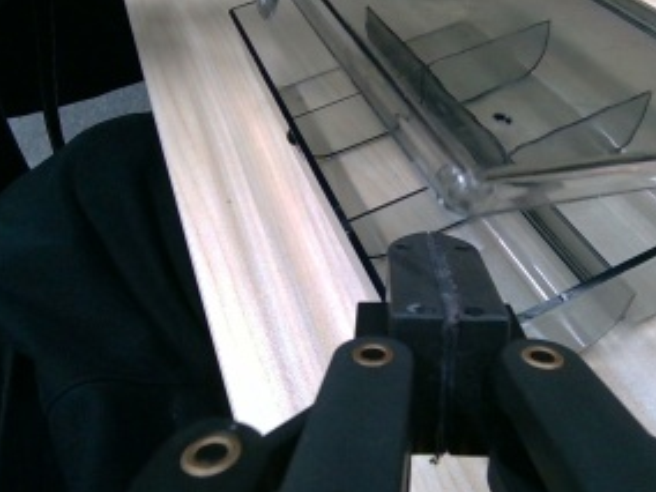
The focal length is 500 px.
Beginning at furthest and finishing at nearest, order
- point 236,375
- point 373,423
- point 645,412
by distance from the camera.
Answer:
1. point 236,375
2. point 645,412
3. point 373,423

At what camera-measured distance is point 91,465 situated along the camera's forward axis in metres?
0.220

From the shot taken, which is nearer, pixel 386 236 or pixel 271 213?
pixel 386 236

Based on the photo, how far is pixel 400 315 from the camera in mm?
76

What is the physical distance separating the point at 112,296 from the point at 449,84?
200 mm

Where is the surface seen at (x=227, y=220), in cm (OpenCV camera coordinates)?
(-3.9, -1.0, 20.4)

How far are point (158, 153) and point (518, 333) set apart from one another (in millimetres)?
289

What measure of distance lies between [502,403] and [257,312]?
11.8 cm

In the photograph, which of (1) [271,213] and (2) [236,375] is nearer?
(2) [236,375]

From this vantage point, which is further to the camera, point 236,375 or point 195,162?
point 195,162

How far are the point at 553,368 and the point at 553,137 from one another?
155mm

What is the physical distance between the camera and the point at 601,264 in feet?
0.514

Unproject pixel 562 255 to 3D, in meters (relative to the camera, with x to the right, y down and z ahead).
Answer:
(0.079, 0.003, 0.162)

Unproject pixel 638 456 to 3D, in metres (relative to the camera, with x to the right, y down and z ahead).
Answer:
(0.032, 0.021, 0.048)

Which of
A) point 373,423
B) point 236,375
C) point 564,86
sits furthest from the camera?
point 564,86

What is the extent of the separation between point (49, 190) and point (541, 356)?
32.3 centimetres

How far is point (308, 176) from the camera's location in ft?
0.688

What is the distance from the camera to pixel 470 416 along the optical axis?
7.7 centimetres

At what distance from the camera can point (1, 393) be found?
24.0 centimetres

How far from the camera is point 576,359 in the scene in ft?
0.216

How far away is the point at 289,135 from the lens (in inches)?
8.81

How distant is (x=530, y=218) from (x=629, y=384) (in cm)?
6.4

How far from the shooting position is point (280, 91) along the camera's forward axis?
0.238 metres
